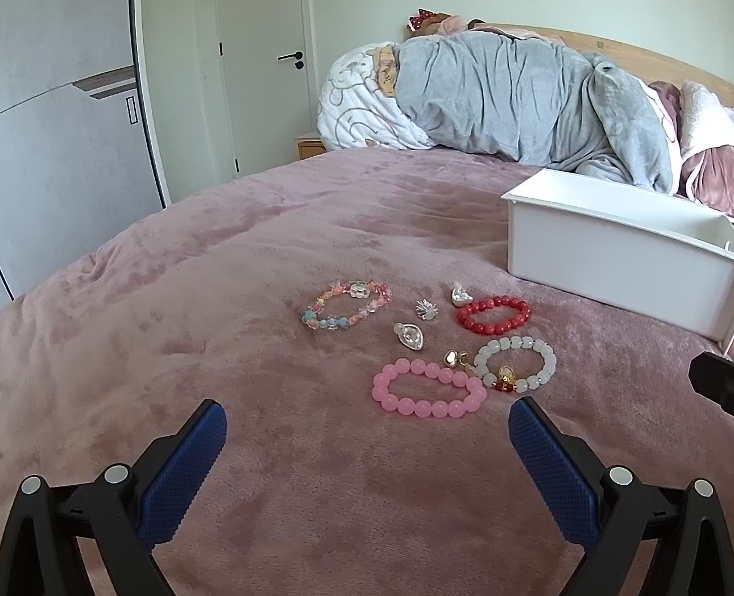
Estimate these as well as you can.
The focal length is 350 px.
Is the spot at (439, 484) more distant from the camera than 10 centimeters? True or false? True
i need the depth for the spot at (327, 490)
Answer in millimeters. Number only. 179
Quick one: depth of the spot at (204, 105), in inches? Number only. 80.0
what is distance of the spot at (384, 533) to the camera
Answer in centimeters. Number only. 15.5
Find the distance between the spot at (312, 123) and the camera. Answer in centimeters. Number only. 189.8
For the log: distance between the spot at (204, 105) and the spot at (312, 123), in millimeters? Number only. 911
